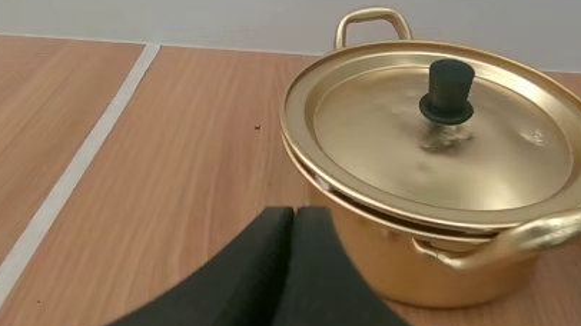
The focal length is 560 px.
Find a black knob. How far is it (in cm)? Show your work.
Position in the image: (447, 105)
Edges: (445, 123), (448, 59)
Size in the image = sqrt((448 - 445)^2 + (123 - 59)^2) = 64 px
Real size ≈ 3.2 cm
Depth = focal length * real size / size in the image = 560 * 3.2 / 64 = 28.0 cm
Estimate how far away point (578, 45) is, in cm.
49.6
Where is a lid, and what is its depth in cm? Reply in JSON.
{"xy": [442, 136], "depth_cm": 27.2}
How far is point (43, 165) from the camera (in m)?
0.34
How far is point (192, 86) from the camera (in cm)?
43.6
